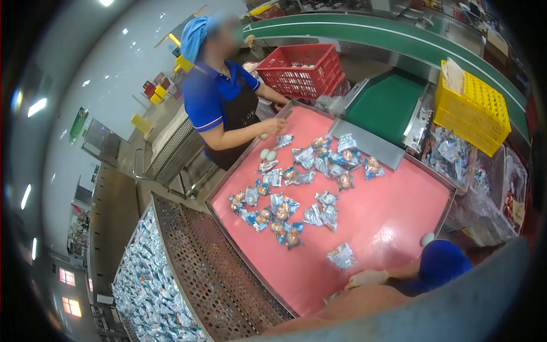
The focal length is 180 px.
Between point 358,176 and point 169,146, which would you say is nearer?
point 358,176

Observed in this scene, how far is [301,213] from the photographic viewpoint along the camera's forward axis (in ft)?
2.345

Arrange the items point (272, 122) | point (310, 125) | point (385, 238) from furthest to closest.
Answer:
1. point (310, 125)
2. point (272, 122)
3. point (385, 238)

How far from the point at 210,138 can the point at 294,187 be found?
1.446 feet

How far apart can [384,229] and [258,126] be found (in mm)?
692

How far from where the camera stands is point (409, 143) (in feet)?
1.954

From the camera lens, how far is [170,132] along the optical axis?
229.1cm

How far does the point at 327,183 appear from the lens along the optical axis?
73.4 cm

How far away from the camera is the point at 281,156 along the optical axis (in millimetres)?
895

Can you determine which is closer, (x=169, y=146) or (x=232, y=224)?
(x=232, y=224)

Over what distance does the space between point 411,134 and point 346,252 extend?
1.901ft

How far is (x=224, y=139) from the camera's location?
29.36 inches

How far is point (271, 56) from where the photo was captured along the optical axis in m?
1.062

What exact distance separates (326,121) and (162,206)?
34.27 inches

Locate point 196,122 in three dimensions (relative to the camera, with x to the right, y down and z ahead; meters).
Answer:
(-0.347, -0.205, 0.674)

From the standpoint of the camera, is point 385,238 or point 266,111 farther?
point 266,111

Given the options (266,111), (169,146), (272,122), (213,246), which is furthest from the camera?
(169,146)

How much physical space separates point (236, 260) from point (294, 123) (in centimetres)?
75.4

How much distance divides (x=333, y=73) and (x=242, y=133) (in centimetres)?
70.8

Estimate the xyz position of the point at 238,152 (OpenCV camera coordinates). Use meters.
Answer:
(-0.220, -0.104, 0.957)

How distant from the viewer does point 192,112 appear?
0.656 m

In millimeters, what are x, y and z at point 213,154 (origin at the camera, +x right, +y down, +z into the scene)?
(-378, -93, 987)

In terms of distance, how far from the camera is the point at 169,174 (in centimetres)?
193.6
